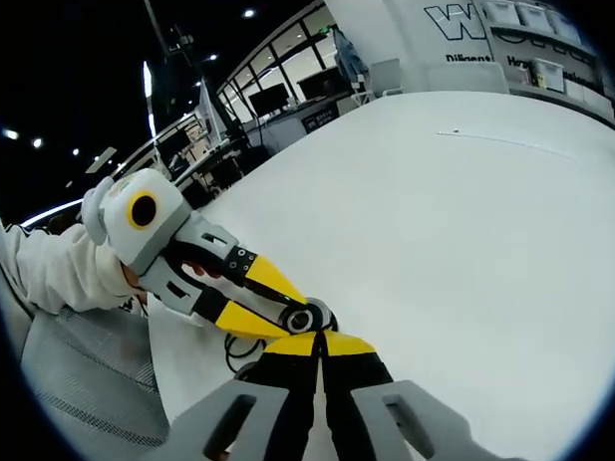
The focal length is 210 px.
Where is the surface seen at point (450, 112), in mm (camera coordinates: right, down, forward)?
(358, -304, 381)

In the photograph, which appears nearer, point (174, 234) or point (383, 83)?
point (174, 234)

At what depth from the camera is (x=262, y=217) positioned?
32.1cm

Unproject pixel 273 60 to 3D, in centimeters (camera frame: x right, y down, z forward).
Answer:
(-72.2, -347.0, 322.3)

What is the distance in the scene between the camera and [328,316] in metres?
0.128

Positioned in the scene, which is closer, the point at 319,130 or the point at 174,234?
the point at 174,234

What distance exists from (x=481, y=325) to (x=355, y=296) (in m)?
0.098

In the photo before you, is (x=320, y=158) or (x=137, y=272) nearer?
(x=137, y=272)

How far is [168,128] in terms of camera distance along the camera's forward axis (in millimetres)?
4252

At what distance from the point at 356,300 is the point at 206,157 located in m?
0.624

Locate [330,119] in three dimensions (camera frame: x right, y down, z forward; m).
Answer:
(0.240, -1.199, 2.055)

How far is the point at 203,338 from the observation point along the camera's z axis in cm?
18.0

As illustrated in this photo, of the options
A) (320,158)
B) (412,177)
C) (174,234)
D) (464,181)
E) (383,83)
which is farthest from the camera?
(383,83)

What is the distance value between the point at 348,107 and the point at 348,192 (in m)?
2.269

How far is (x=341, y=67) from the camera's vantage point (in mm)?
1830

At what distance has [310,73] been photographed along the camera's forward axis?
304.3 centimetres

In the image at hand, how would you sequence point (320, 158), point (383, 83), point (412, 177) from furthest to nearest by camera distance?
point (383, 83)
point (320, 158)
point (412, 177)

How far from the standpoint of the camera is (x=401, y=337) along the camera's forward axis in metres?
0.113

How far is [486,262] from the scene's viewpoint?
11.6cm

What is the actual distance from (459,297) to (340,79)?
2713 mm

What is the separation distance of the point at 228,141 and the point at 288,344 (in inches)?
26.35

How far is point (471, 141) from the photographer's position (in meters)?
0.243

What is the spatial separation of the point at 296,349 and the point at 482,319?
11.7cm
